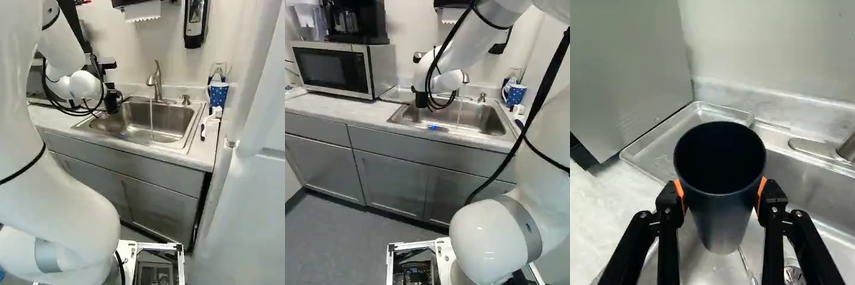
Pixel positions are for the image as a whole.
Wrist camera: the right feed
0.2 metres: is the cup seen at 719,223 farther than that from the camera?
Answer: No
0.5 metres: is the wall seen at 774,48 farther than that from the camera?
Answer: No
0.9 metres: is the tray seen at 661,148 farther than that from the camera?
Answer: No
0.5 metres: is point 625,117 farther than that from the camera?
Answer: No
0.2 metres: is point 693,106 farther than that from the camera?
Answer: Yes
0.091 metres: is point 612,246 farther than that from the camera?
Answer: Yes
